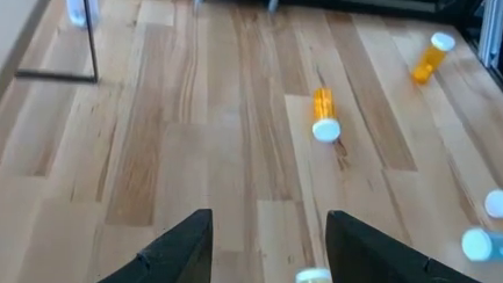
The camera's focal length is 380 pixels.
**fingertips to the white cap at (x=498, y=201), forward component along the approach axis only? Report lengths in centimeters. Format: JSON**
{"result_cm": 22.6}

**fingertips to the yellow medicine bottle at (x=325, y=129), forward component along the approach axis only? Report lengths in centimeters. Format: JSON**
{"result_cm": 27.4}

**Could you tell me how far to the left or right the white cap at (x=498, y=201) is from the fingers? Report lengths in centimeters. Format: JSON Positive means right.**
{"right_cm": 23.4}

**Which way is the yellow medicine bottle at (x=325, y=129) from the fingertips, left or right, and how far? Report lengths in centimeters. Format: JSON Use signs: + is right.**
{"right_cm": 7.4}

